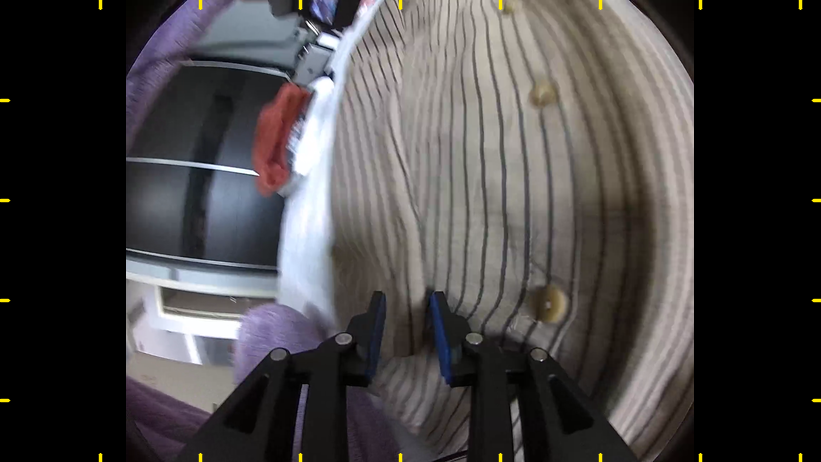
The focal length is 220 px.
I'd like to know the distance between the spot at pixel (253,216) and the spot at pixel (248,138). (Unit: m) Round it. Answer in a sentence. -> That's roughly 0.57m.
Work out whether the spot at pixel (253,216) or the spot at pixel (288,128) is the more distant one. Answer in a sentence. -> The spot at pixel (253,216) is farther.
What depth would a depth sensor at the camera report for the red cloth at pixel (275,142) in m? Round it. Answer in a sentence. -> The camera is 0.42m from the red cloth at pixel (275,142).
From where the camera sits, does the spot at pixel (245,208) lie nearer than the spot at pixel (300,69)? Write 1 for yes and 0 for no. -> 0
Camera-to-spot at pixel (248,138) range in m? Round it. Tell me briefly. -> About 1.13m from the camera.
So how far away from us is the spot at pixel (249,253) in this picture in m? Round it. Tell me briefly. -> Estimated at 1.32m.
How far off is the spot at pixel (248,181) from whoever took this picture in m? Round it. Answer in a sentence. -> It's 1.21m away.
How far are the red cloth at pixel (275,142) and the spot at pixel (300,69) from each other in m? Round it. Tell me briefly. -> Somewhere around 1.18m.
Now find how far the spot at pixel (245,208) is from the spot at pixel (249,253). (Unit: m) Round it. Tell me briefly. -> 0.33m or so.
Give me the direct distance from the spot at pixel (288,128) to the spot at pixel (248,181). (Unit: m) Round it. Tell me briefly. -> Looks like 1.16m.
